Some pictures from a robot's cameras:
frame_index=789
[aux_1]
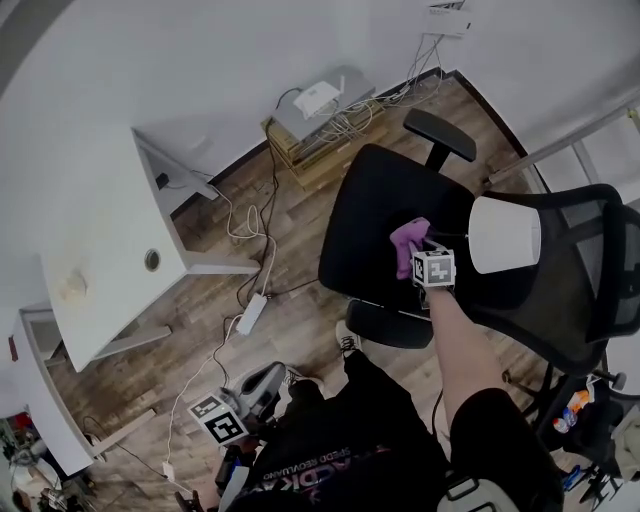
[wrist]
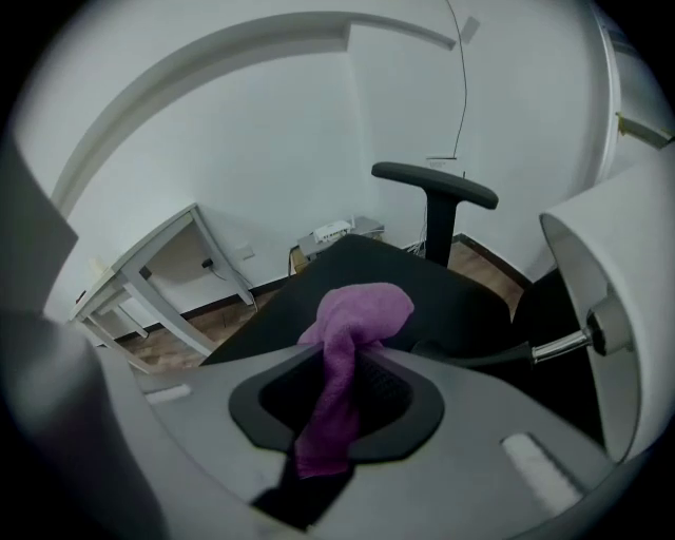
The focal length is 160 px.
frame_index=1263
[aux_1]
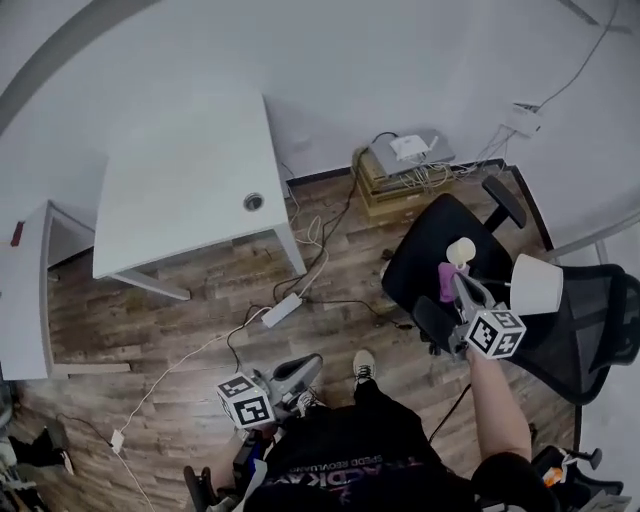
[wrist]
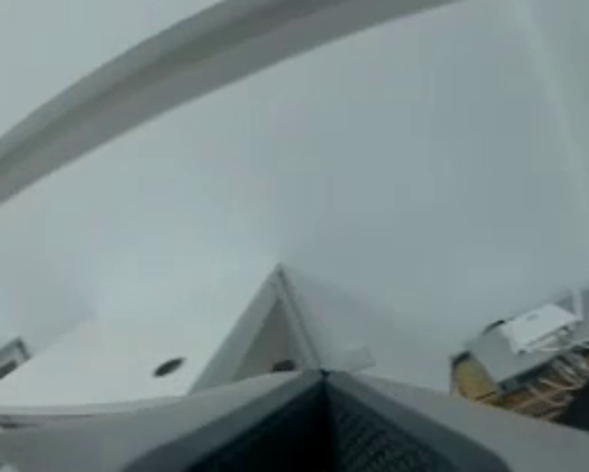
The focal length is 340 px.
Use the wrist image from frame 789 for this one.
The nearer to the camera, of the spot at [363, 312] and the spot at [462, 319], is the spot at [363, 312].
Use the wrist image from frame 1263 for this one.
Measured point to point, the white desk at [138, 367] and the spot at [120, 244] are 0.610 metres apart.
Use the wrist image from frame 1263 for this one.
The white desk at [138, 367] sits 0.651 metres from the camera.
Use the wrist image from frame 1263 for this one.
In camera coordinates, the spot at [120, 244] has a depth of 1.137 metres.
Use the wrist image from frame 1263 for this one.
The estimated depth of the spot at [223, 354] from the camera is 0.618 metres.
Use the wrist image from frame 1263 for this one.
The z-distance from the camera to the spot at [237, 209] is 1.011 metres.
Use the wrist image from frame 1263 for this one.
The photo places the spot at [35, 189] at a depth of 1.178 metres.
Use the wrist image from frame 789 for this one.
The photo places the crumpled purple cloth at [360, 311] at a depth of 0.100 metres.
